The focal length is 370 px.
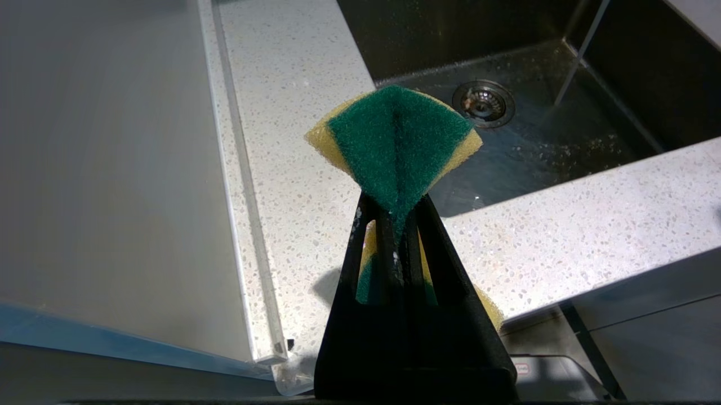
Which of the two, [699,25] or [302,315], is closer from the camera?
[302,315]

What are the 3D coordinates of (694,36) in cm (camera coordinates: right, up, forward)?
(44.9, 23.2, 49.1)

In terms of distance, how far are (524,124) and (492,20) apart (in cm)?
19.7

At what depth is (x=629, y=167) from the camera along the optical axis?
1.188 ft

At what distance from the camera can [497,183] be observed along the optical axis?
2.010 ft

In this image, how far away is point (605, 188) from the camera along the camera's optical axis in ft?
1.144

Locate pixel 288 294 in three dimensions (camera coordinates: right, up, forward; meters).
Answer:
(-0.061, -0.073, 0.310)

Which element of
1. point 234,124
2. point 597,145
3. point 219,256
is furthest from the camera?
point 597,145

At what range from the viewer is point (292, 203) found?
0.350 metres

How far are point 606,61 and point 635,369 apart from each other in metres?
0.713

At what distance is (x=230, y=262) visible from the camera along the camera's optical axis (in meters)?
0.273

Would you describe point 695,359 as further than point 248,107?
Yes

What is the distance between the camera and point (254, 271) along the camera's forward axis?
289 mm

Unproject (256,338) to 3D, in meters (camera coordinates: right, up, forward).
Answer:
(-0.077, -0.097, 0.271)

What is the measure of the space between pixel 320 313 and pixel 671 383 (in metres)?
0.897

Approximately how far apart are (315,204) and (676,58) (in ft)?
1.874

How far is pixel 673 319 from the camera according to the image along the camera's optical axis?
0.729 metres

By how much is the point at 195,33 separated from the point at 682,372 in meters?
1.048

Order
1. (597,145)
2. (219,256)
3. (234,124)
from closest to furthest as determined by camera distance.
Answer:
(219,256)
(234,124)
(597,145)

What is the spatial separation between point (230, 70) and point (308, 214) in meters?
0.218

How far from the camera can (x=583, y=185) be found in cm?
34.8

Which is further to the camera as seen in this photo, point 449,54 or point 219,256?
point 449,54

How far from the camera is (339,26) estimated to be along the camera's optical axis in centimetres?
46.4
